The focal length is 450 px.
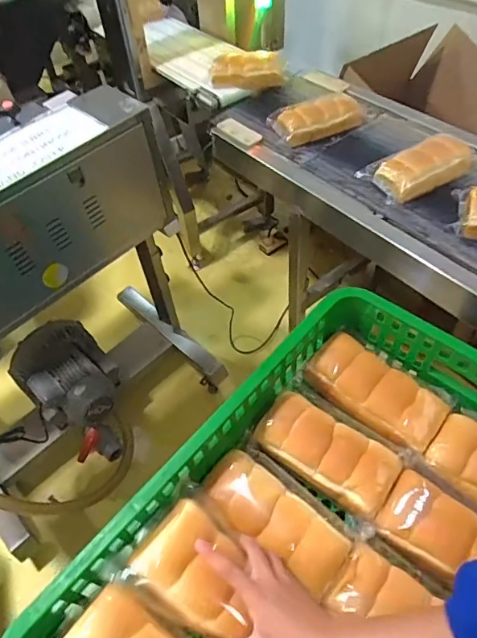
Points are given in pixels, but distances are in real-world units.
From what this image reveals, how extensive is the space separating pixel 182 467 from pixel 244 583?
13.8 centimetres

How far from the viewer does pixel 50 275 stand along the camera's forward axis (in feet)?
2.83

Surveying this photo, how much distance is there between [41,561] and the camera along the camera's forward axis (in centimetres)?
123.0

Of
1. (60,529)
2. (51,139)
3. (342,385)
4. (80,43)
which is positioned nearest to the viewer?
(342,385)

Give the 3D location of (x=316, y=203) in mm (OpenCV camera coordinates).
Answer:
(178, -264, 1029)

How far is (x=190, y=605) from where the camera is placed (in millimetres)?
463

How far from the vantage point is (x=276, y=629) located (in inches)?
16.62

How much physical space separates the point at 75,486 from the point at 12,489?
0.17 m

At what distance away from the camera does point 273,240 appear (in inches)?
71.35

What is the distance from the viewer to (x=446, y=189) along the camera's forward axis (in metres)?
0.94

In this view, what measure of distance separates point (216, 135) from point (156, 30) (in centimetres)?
78.3

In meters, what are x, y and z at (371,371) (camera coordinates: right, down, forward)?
(0.190, 0.076, 0.652)

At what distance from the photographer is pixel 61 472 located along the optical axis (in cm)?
132.3

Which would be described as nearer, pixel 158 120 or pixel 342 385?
pixel 342 385

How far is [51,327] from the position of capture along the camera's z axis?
126.7cm

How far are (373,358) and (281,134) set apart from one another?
68.9cm

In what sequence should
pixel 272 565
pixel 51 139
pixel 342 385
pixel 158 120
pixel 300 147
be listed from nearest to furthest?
pixel 272 565, pixel 342 385, pixel 51 139, pixel 300 147, pixel 158 120

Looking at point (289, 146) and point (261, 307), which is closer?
point (289, 146)

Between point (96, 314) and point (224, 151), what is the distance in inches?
33.29

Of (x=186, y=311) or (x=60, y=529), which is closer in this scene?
(x=60, y=529)

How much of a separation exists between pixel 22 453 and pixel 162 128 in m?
1.12

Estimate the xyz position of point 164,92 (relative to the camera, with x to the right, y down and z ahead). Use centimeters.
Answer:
(-24.3, -74.2, 146.1)

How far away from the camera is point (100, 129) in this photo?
0.76 metres
